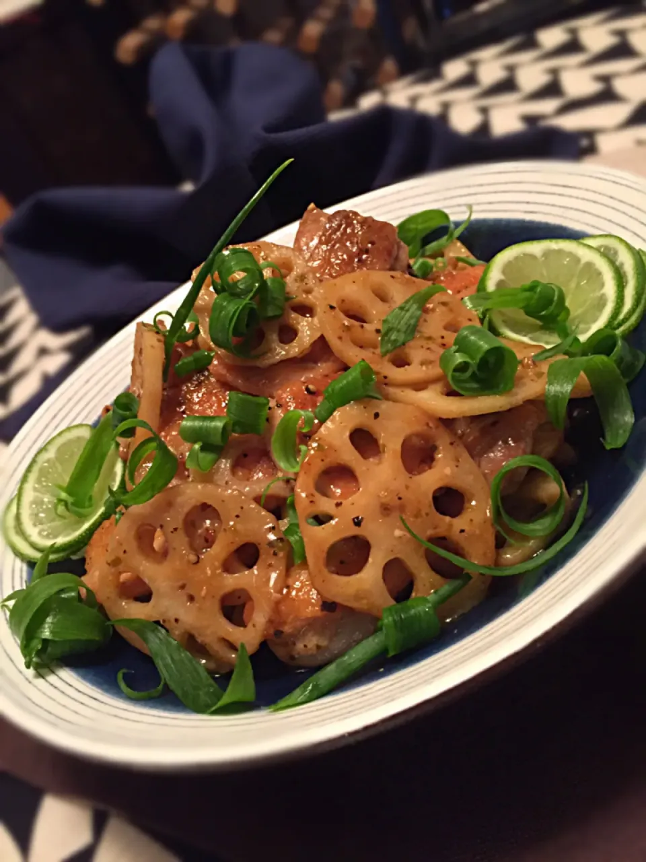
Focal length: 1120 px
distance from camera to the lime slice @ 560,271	364 mm
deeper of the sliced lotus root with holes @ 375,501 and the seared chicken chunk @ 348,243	the seared chicken chunk
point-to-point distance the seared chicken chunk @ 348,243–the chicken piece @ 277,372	54 mm
